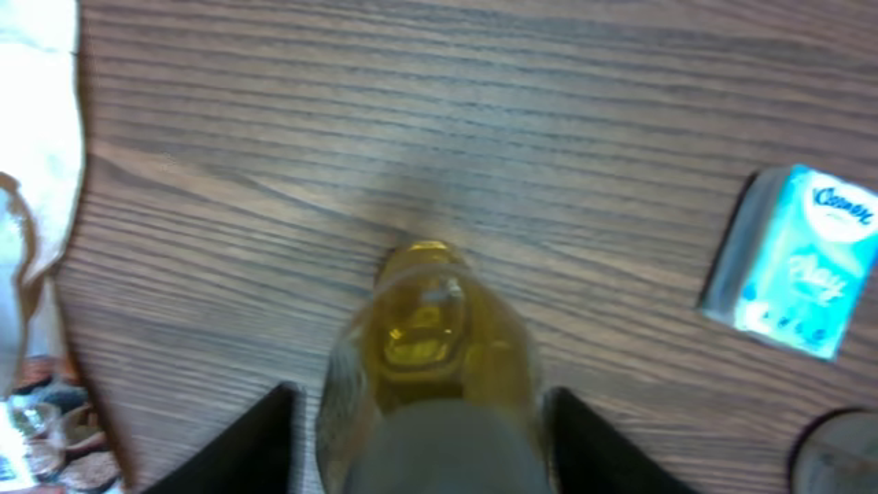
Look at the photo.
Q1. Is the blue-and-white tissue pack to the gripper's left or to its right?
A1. right

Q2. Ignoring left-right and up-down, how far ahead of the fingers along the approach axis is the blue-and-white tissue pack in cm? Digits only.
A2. 9.7

